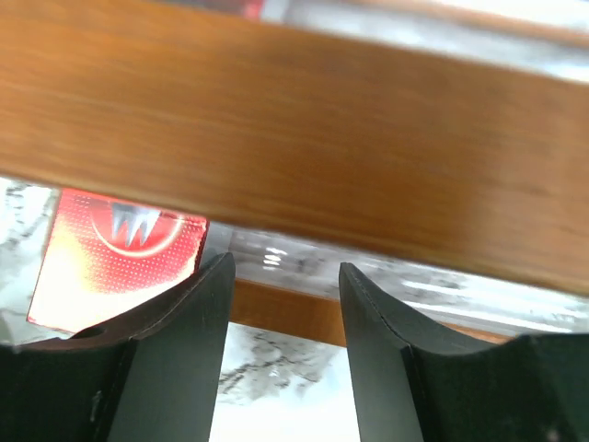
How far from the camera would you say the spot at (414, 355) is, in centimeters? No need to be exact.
around 6 cm
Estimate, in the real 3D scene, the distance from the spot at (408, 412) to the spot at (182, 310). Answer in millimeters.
around 58 mm
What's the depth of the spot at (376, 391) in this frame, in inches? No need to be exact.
around 3 in
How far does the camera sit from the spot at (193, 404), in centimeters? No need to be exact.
around 10 cm
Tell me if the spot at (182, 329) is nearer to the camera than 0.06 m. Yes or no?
no
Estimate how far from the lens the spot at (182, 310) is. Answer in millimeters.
around 93 mm
